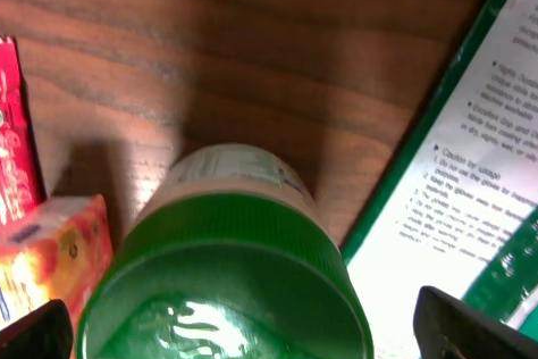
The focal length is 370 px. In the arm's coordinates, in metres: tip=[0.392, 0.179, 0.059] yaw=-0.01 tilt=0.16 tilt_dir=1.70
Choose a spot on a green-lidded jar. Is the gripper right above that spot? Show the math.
Green-lidded jar: at (227, 285)
Spot straight below the gripper: (232, 326)
Error right in the picture ≈ -0.001 m
Error up in the picture ≈ 0.021 m
Picture right, in the arm's axes = (cos(yaw), sin(yaw)) = (cos(-0.01), sin(-0.01)) = (1.000, -0.010)
Picture up, in the arm's axes = (-sin(yaw), cos(yaw)) = (0.010, 1.000)
Move = error right · picture right + error up · picture up = -0.001 · (1.000, -0.010) + 0.021 · (0.010, 1.000) = (-0.001, 0.021) m
Goal = tip + move = (0.392, 0.179) + (-0.001, 0.021) = (0.391, 0.200) m
Length of the move = √((-0.001)² + 0.021²) = 0.021 m
Lined up (within 0.02 m)? 0.021 ≥ 0.02, so no
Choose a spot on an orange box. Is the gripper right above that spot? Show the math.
Orange box: at (34, 256)
Spot straight below the gripper: (232, 326)
Error right in the picture ≈ -0.061 m
Error up in the picture ≈ 0.010 m
Picture right, in the arm's axes = (cos(yaw), sin(yaw)) = (cos(-0.01), sin(-0.01)) = (1.000, -0.010)
Picture up, in the arm's axes = (-sin(yaw), cos(yaw)) = (0.010, 1.000)
Move = error right · picture right + error up · picture up = -0.061 · (1.000, -0.010) + 0.010 · (0.010, 1.000) = (-0.061, 0.011) m
Goal = tip + move = (0.392, 0.179) + (-0.061, 0.011) = (0.331, 0.190) m
Length of the move = √((-0.061)² + 0.011²) = 0.062 m
Lined up (within 0.02 m)? 0.062 ≥ 0.02, so no
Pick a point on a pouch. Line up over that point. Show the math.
Pouch: at (487, 159)
Spot straight below the gripper: (232, 326)
Error right in the picture ≈ 0.094 m
Error up in the picture ≈ 0.034 m
Picture right, in the arm's axes = (cos(yaw), sin(yaw)) = (cos(-0.01), sin(-0.01)) = (1.000, -0.010)
Picture up, in the arm's axes = (-sin(yaw), cos(yaw)) = (0.010, 1.000)
Move = error right · picture right + error up · picture up = 0.094 · (1.000, -0.010) + 0.034 · (0.010, 1.000) = (0.094, 0.033) m
Goal = tip + move = (0.392, 0.179) + (0.094, 0.033) = (0.486, 0.212) m
Length of the move = √(0.094² + 0.033²) = 0.100 m
Lined up to begin with (within 0.02 m)? 0.100 ≥ 0.02, so no
